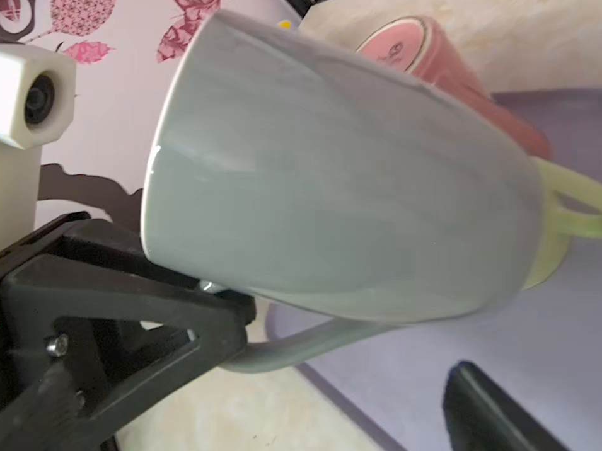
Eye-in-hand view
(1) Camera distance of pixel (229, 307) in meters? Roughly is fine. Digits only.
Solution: 0.15
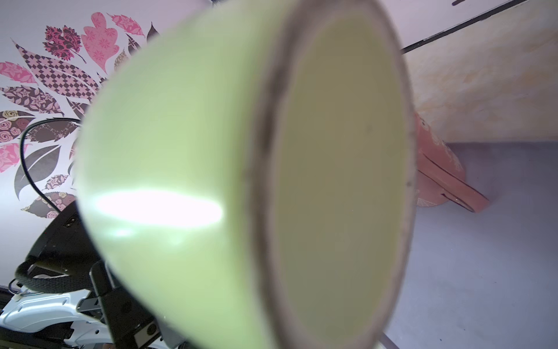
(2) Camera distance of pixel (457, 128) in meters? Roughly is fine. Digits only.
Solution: 0.30
